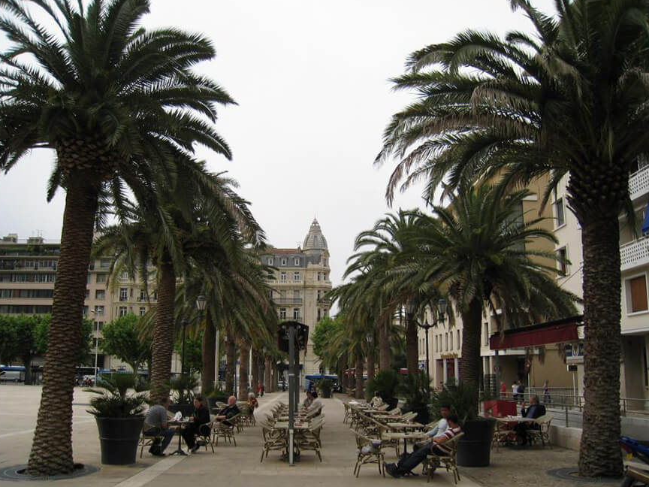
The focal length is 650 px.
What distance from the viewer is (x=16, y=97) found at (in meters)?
12.8

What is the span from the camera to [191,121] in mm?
15206

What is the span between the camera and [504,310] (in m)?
20.8

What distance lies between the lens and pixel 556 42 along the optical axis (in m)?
12.3

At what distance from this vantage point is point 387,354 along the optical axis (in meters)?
32.3

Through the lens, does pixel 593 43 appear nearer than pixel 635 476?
No

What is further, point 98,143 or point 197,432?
point 197,432

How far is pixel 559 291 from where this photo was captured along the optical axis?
68.1 ft

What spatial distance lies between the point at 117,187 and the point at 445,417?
9.32m

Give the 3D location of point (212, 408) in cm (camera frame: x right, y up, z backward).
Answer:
(-446, -659, -2588)

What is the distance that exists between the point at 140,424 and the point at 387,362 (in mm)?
20057

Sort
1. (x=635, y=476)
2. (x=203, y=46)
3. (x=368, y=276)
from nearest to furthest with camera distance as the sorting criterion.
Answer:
1. (x=635, y=476)
2. (x=203, y=46)
3. (x=368, y=276)

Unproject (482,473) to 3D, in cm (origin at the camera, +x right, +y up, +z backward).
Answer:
(313, -456, -1282)

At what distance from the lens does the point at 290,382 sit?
14.2m

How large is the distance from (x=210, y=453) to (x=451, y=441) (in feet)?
22.3

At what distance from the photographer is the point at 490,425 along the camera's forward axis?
13795 millimetres

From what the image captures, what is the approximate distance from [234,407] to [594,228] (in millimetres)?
11405

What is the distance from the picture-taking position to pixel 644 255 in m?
26.9

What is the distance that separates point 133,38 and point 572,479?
12.1 m

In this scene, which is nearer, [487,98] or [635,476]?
[635,476]

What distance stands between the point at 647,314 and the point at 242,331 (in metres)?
18.6

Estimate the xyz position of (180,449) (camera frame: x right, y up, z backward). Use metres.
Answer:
(-3.44, -4.94, -15.49)

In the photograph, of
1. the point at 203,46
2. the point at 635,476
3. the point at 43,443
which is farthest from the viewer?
the point at 203,46
